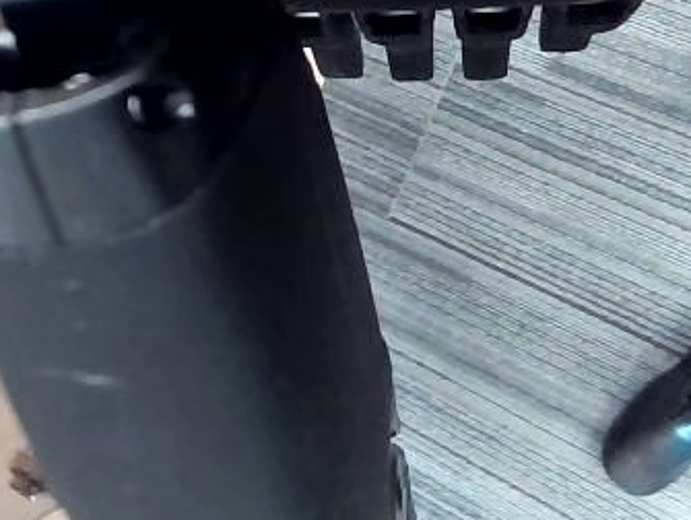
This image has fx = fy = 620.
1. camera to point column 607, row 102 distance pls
21.4 inches.
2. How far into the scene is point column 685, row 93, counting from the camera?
20.5 inches.
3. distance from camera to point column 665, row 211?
21.2 inches.
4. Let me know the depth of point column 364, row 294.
3.3 inches.
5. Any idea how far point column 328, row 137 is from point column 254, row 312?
1.1 inches.
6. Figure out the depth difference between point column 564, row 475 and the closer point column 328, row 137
20.7 inches.
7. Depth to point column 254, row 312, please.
2.5 inches.
